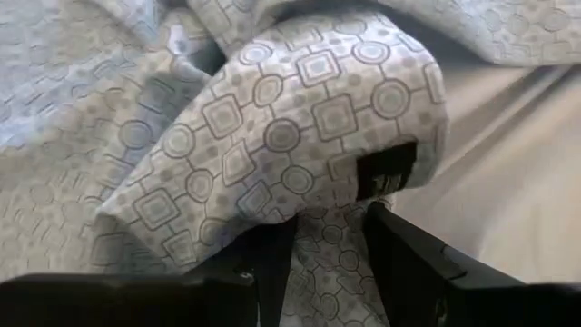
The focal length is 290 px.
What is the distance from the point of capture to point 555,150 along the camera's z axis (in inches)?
4.53

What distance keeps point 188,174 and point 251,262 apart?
31mm

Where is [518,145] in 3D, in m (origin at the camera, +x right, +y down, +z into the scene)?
(0.090, -0.008, 0.116)

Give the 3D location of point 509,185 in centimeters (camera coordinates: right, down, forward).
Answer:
(8.5, 0.7, 11.4)

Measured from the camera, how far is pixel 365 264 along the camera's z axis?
0.337ft

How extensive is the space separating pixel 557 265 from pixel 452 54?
3.63 inches

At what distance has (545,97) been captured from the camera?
0.384 feet

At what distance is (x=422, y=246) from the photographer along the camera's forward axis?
0.232ft

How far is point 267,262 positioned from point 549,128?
0.125 m

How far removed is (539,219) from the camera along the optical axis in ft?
0.374

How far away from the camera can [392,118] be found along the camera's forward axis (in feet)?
0.243

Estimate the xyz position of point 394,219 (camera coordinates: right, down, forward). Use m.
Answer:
(0.031, 0.016, 0.090)

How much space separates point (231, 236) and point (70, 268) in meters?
0.063

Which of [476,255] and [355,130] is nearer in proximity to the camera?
[355,130]

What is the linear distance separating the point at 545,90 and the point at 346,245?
0.102m

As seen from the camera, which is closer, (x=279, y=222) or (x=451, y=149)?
(x=279, y=222)

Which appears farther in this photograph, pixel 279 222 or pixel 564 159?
pixel 564 159

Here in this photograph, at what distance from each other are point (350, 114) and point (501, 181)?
8.1cm

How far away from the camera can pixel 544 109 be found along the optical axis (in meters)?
0.117

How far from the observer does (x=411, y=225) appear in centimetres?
8.4

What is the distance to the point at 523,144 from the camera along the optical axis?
0.116 metres
